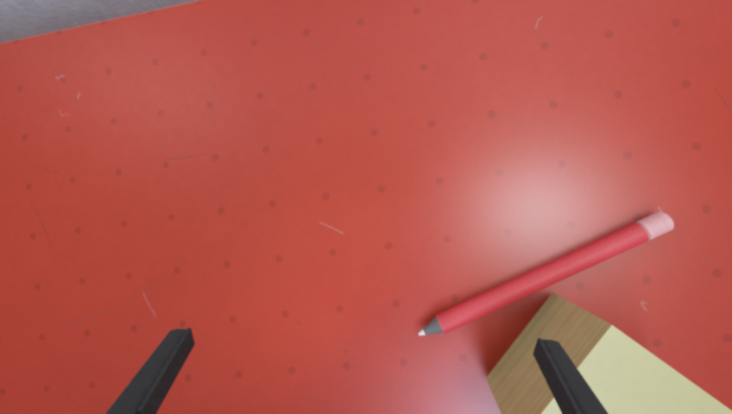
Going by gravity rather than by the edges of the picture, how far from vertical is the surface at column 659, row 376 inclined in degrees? 90
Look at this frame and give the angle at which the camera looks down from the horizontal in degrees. 82
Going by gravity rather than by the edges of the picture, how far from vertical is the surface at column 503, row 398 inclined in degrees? 0
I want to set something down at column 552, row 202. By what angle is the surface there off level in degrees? 0
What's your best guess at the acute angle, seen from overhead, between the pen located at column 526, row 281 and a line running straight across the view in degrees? 27
